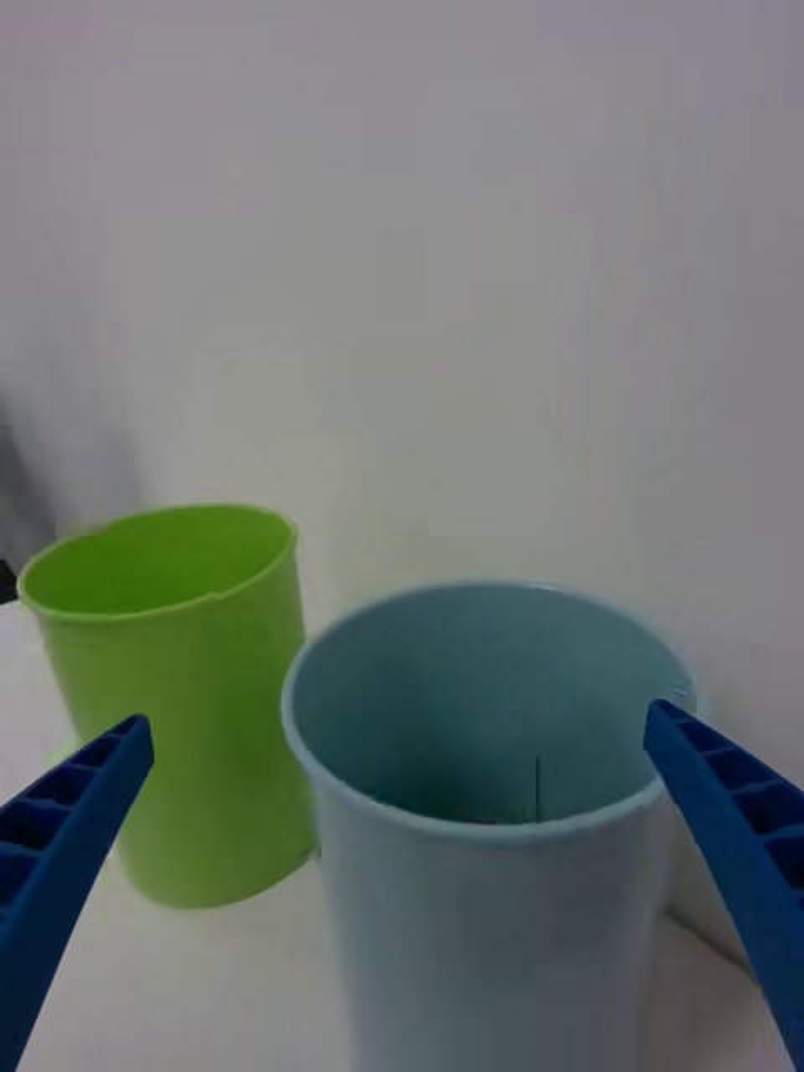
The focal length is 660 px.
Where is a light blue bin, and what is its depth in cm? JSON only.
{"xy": [484, 838], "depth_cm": 19.3}
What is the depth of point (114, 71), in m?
0.667
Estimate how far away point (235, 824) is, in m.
0.406
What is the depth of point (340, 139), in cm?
43.8
